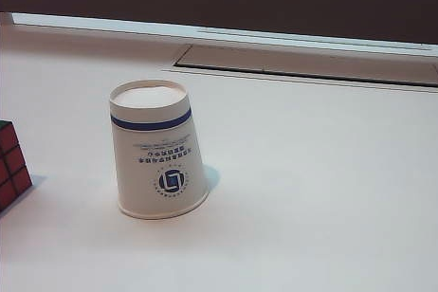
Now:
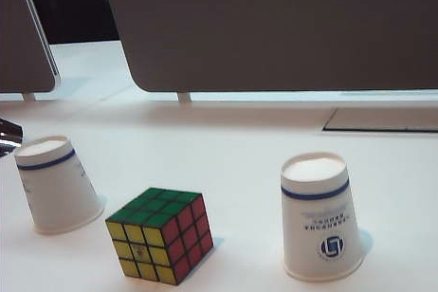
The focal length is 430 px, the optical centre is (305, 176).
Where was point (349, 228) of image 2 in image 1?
[191, 162]
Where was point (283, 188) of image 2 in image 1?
[113, 117]
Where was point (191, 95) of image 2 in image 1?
[13, 16]
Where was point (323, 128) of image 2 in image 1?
[175, 64]
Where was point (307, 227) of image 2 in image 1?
[142, 159]
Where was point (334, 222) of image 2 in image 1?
[173, 155]
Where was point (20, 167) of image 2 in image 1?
out of view
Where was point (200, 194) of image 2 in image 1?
[10, 123]
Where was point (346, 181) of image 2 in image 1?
[187, 111]
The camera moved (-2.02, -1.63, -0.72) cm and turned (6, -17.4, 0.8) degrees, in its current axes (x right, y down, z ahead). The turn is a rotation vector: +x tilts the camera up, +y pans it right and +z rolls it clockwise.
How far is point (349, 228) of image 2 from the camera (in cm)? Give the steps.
Match in image 1: (191, 162)
Lens distortion: small
Corrected for the turn = (191, 162) rotated by (-6, 17.4, -0.8) degrees = (324, 208)
Disparity in x = 324 - 349 = -25 px
Pixels from centre = 324 - 305 = 19 px
Depth = (focal length * move right - pixels from centre * move ahead) / disparity = (430 * (-2.02) - 19 * (-0.72)) / (-25) = (-868.6 - (-13.68)) / (-25) = -854.92 / (-25) = 34.2 cm
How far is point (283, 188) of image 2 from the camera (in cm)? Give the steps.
Match in image 1: (113, 117)
Lens distortion: small
Corrected for the turn = (113, 117) rotated by (-6, 17.4, -0.8) degrees = (255, 167)
Disparity in x = 255 - 283 = -28 px
Pixels from centre = 255 - 305 = -50 px
Depth = (focal length * move right - pixels from centre * move ahead) / disparity = (430 * (-2.02) - (-50) * (-0.72)) / (-28) = (-868.6 - 36) / (-28) = -904.6 / (-28) = 32.3 cm
